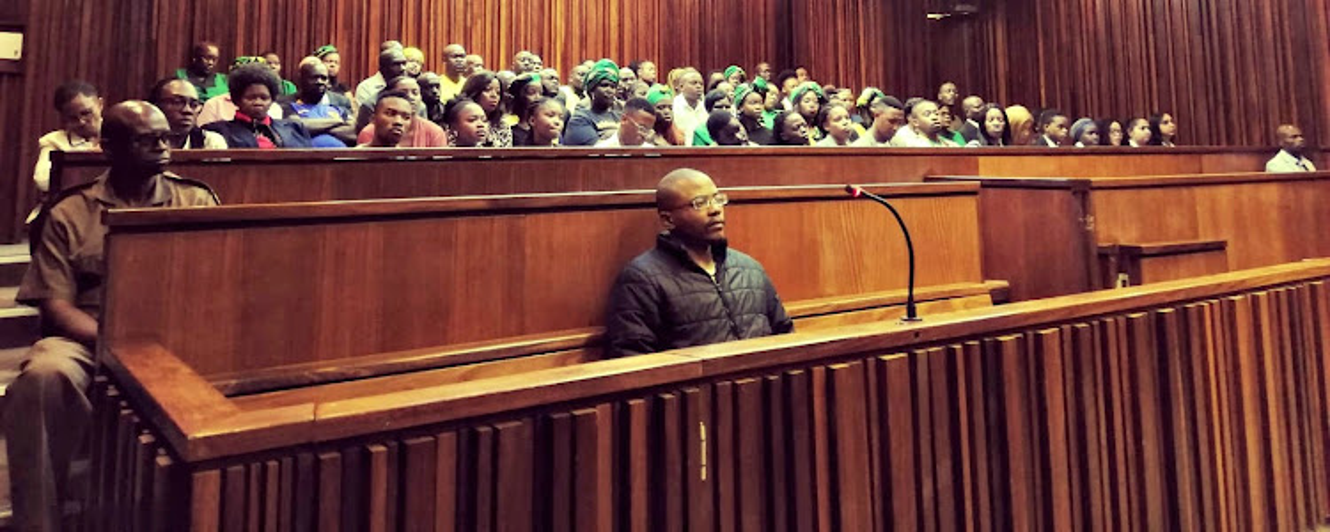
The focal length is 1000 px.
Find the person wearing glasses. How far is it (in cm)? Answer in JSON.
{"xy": [690, 281], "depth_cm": 343.6}
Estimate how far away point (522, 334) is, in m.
3.288
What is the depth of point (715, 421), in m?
2.294
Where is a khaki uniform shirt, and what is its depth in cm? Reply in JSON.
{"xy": [87, 236], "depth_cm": 322.4}
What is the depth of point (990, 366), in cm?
263.6
